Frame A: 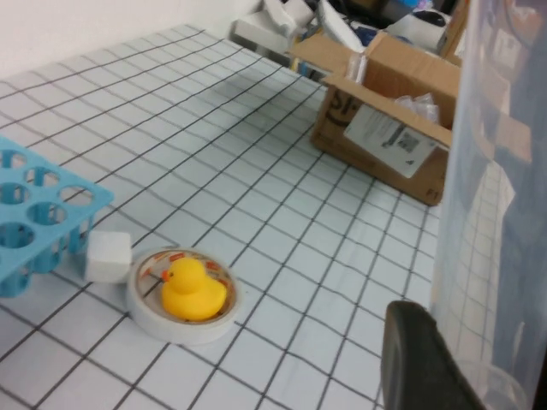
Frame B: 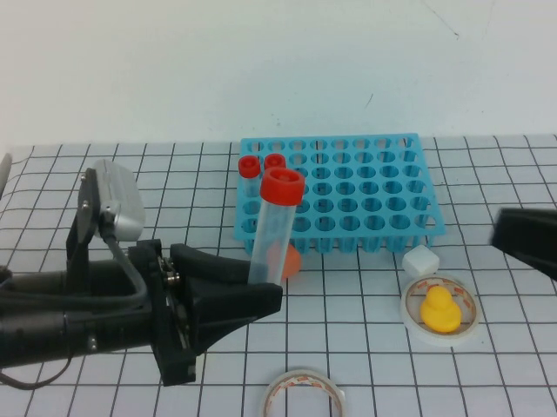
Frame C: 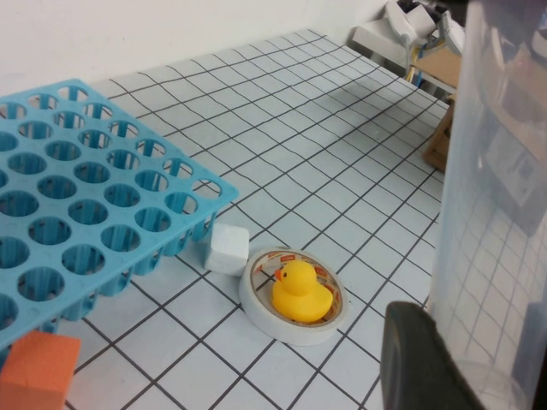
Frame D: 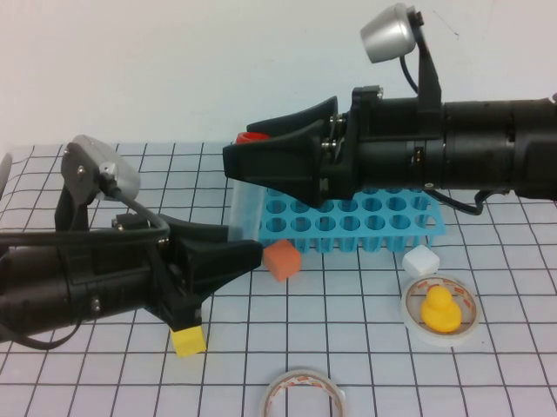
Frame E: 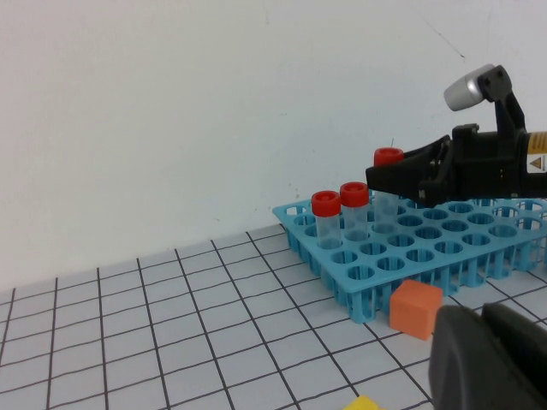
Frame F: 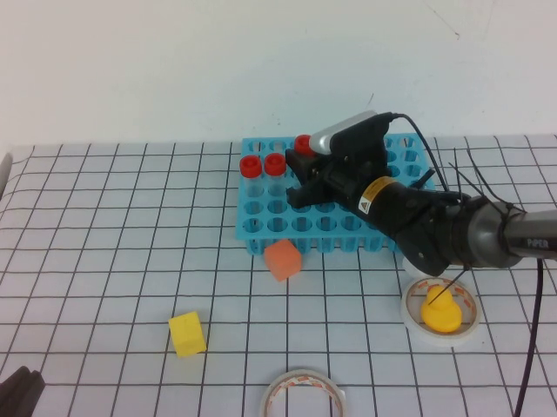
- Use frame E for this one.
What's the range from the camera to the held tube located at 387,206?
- Its depth is about 21.5 inches.
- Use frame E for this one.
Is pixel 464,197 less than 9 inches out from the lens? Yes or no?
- No.
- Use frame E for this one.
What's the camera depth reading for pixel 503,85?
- Pixel 503,85 sits about 16.6 inches away.
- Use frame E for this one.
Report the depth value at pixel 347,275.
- Around 19.2 inches.
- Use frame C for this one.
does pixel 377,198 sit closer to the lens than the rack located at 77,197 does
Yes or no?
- No.
